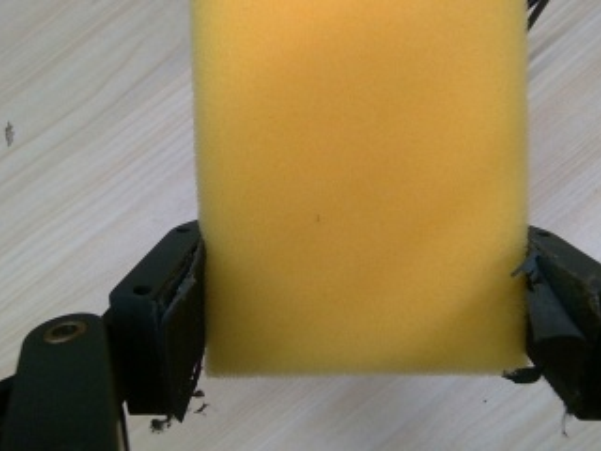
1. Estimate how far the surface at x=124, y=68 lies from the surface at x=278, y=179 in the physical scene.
216mm.
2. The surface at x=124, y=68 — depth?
254mm.
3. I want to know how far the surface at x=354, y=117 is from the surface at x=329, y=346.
48mm.
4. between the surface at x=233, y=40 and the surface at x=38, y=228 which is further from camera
The surface at x=38, y=228.
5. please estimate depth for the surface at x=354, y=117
84mm.
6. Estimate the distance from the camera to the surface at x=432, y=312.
84mm.
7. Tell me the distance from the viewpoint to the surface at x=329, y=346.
86mm.
